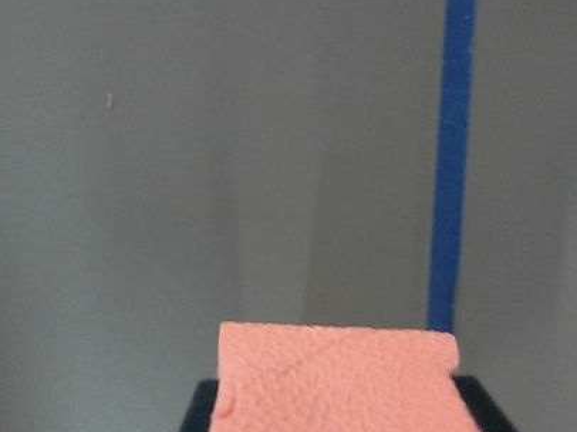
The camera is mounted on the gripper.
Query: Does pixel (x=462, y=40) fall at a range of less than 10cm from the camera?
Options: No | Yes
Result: No
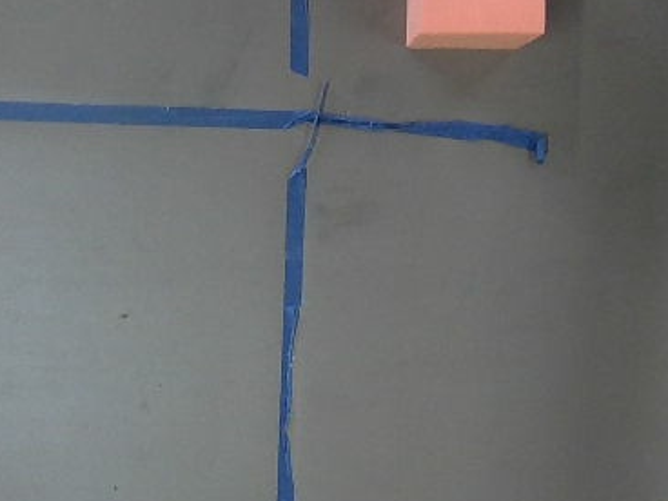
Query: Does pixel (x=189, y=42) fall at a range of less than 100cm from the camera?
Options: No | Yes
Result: Yes
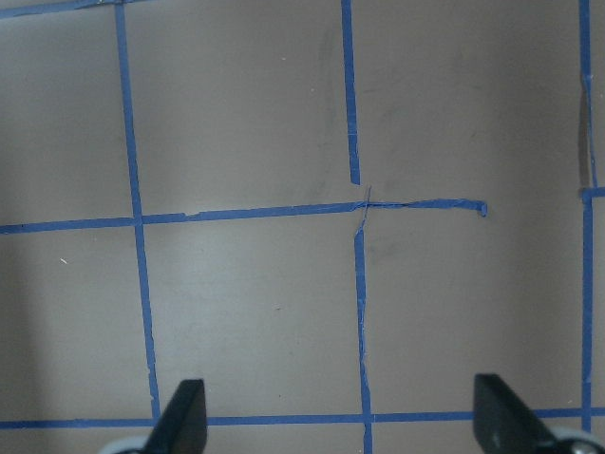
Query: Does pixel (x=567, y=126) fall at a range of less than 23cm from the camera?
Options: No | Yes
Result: No
